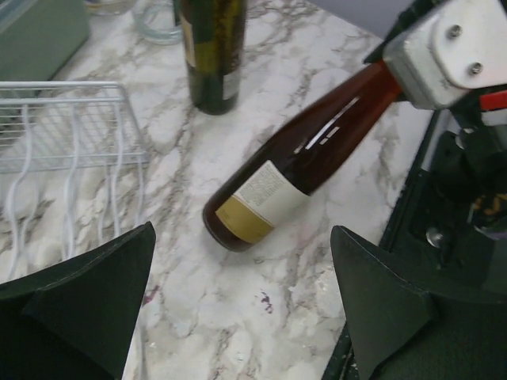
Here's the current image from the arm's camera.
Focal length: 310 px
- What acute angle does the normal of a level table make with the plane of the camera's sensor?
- about 64°
